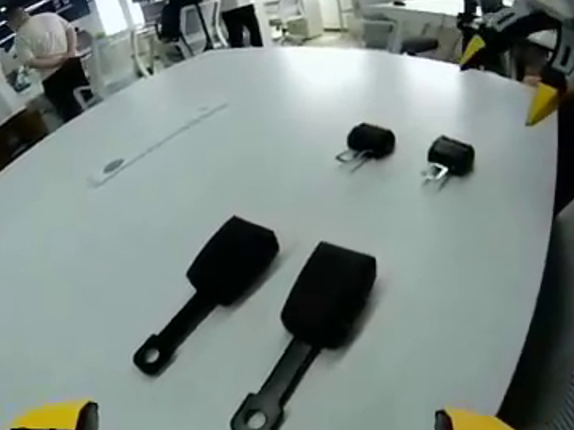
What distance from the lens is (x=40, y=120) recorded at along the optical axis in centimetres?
199.7

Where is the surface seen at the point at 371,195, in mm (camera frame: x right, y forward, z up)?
(89, 348, 21)

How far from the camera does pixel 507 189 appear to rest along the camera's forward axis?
1.072 ft

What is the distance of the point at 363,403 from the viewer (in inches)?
7.59

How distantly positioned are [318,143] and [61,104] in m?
2.390

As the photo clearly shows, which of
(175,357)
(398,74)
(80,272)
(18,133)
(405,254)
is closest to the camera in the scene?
(175,357)

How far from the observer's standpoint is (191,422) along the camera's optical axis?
195mm

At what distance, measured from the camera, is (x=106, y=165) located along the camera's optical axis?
520 millimetres

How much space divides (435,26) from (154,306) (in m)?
2.424

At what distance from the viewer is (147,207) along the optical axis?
1.302 feet

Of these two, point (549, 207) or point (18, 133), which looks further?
point (18, 133)

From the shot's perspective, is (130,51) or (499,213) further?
(130,51)

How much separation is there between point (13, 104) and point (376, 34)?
2.707 meters

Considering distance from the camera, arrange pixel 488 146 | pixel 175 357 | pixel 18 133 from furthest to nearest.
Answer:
pixel 18 133
pixel 488 146
pixel 175 357

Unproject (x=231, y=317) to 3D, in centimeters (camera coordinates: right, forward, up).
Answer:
(-4.5, 26.0, -8.2)

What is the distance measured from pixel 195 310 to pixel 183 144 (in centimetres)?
32.9

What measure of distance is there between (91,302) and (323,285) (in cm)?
23.1

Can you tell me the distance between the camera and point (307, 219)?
1.095 ft

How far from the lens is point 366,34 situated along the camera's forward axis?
7.454ft

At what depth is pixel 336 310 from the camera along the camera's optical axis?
0.222m

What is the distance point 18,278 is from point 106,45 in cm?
233.7

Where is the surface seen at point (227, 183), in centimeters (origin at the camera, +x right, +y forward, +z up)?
(-7.1, 40.5, 3.9)
